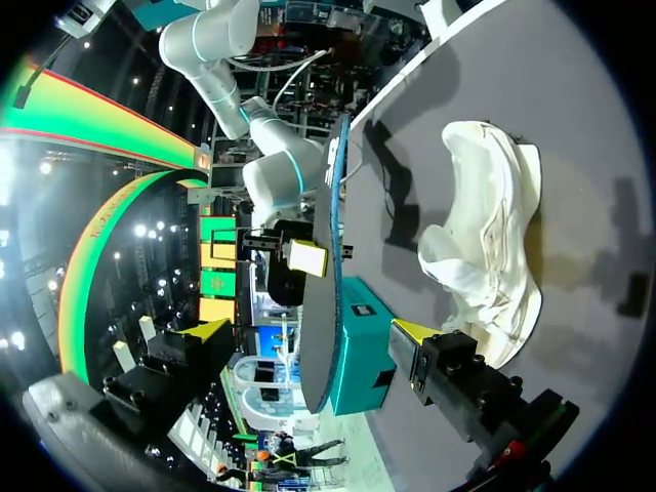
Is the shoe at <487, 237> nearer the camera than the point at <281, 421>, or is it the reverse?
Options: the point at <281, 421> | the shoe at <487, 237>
the shoe at <487, 237>

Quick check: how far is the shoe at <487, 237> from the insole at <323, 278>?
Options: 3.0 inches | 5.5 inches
5.5 inches

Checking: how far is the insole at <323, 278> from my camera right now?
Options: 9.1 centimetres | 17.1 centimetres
17.1 centimetres

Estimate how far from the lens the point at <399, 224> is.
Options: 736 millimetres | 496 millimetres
496 millimetres

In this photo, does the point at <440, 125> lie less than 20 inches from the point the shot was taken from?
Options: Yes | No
Yes

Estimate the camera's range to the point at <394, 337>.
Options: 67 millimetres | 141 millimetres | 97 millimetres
97 millimetres

